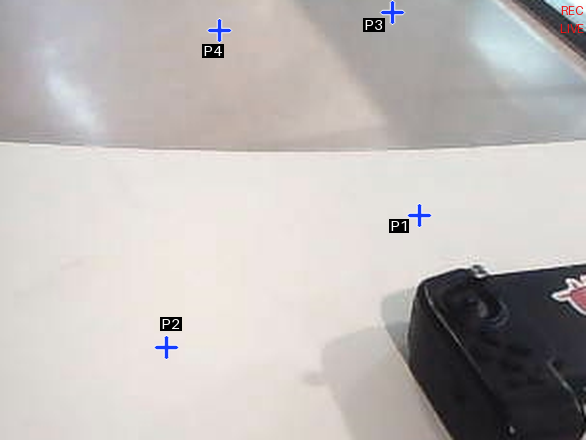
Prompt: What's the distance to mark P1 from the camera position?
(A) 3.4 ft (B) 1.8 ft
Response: (B)

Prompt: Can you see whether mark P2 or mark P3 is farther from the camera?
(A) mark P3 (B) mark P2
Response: (A)

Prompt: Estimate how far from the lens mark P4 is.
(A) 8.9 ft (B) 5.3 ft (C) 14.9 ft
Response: (A)

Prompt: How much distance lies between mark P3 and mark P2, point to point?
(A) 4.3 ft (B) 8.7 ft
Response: (B)

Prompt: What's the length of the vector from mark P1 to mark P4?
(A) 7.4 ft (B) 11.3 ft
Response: (A)

